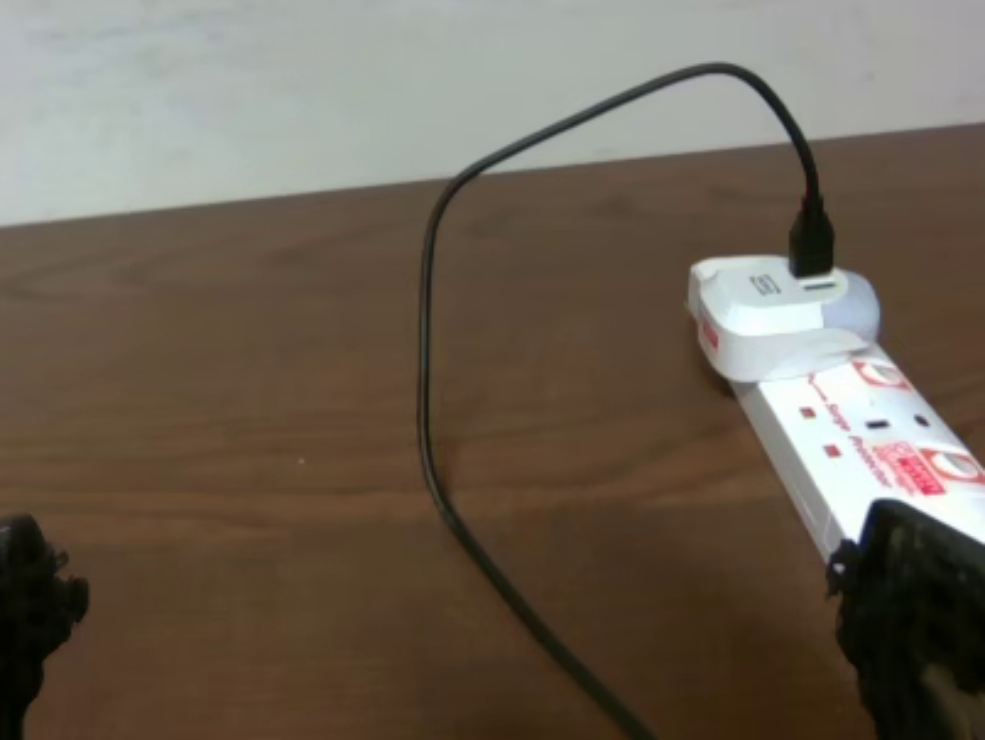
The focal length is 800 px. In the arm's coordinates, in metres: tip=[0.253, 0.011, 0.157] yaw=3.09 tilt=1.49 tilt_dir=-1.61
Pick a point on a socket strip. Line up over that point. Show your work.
Socket strip: pixel (861, 442)
Spot straight below the gripper: below the picture
Offset right in the picture ≈ 0.141 m
Offset up in the picture ≈ 0.167 m
Picture right, in the arm's axes = (cos(yaw), sin(yaw)) = (cos(3.09), sin(3.09)) = (-0.999, 0.052)
Picture up, in the arm's axes = (-sin(yaw), cos(yaw)) = (-0.052, -0.999)
Move = offset right × picture right + offset up × picture up = 0.141 × (-0.999, 0.052) + 0.167 × (-0.052, -0.999) = (-0.150, -0.160) m
Target = tip + move = (0.253, 0.011) + (-0.150, -0.160) = (0.103, -0.149) m
Distance to move = √((-0.150)² + (-0.160)²) = 0.219 m
Already lined up (within 0.02 m)? 0.219 ≥ 0.02, so no
